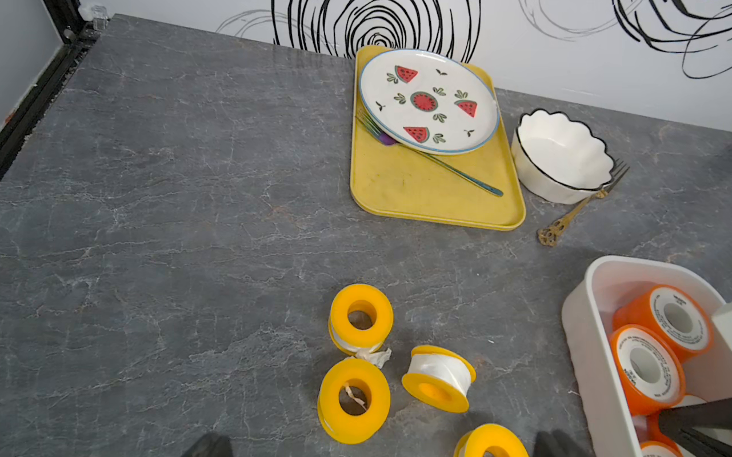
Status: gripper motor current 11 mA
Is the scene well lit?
Yes, the scene is lit well enough to see the objects clearly.

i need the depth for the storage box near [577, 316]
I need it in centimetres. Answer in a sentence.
It's 37.3 cm away.

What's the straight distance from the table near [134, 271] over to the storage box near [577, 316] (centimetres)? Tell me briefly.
Roughly 42.6 cm.

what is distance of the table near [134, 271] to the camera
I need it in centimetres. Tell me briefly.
Approximately 36.1 cm.

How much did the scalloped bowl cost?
Can't tell from a photo.

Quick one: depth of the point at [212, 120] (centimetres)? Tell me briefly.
47.8 cm.

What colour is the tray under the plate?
The tray under the plate is yellow.

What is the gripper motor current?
11 mA

